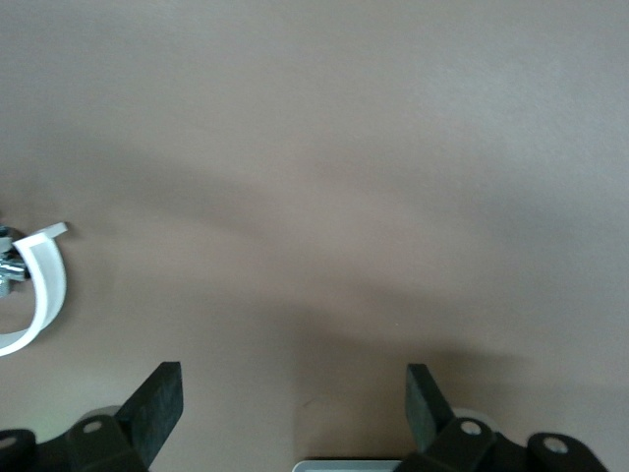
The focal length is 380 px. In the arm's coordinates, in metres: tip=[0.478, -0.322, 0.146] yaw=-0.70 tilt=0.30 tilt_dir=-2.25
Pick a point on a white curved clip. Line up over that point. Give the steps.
White curved clip: pixel (44, 285)
Where the gripper would land: (302, 244)
Error right in the picture: about -0.202 m
Error up in the picture: about -0.020 m
Picture right, in the arm's axes = (cos(yaw), sin(yaw)) = (cos(-0.70), sin(-0.70)) = (0.765, -0.644)
Picture up, in the arm's axes = (-sin(yaw), cos(yaw)) = (0.644, 0.765)
Move = error right * picture right + error up * picture up = -0.202 * (0.765, -0.644) + (-0.020) * (0.644, 0.765) = (-0.167, 0.115) m
Target = tip + move = (0.478, -0.322) + (-0.167, 0.115) = (0.311, -0.207) m
Length of the move = sqrt((-0.167)^2 + 0.115^2) = 0.203 m
Already lined up (within 0.02 m)? 0.203 >= 0.02, so no
